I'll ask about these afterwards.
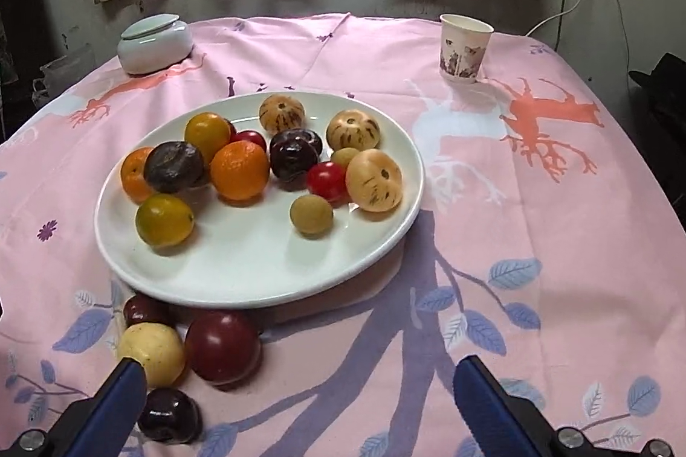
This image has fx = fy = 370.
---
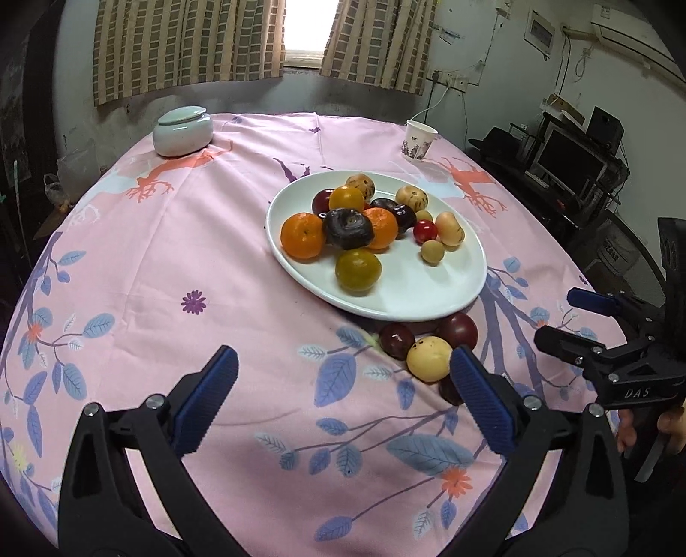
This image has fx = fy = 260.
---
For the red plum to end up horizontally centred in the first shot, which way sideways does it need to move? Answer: right
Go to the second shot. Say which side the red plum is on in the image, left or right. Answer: right
